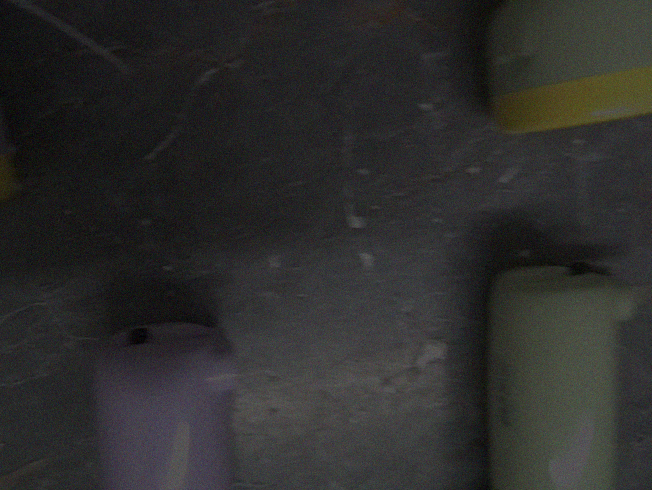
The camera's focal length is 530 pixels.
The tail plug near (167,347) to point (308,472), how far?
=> 7.3 cm
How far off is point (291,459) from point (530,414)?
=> 7.9 cm
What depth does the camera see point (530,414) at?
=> 16.2 cm
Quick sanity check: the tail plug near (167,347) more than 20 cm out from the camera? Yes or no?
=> No
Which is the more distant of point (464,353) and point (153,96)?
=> Point (464,353)
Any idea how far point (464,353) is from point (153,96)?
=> 12.8 cm
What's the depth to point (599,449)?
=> 16.2 cm
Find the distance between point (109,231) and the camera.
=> 16.0 cm
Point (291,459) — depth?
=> 18.3 cm
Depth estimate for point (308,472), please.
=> 18.5 cm
